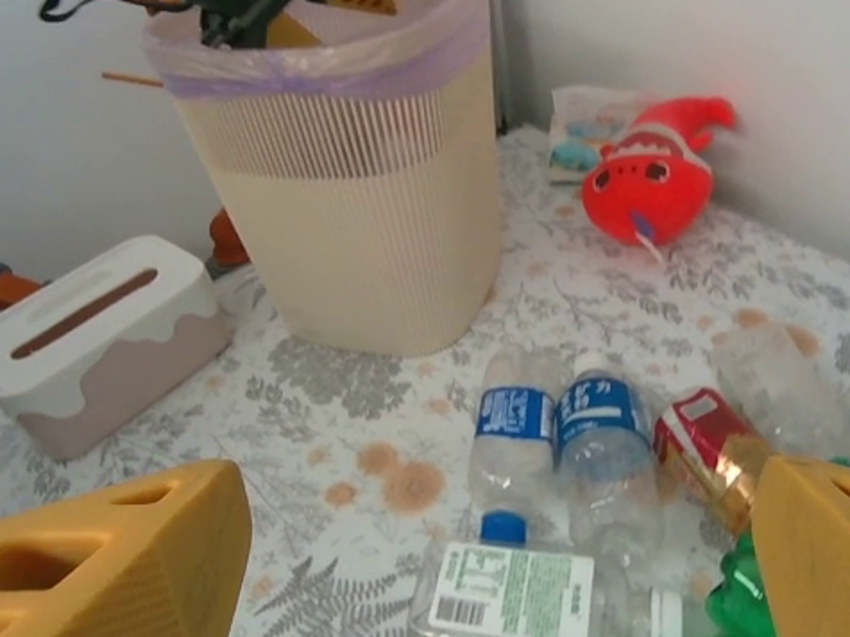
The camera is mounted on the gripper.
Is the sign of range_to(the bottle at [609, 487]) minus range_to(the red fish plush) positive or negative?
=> negative
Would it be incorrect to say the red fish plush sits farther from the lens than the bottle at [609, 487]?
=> no
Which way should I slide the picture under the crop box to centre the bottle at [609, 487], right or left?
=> left
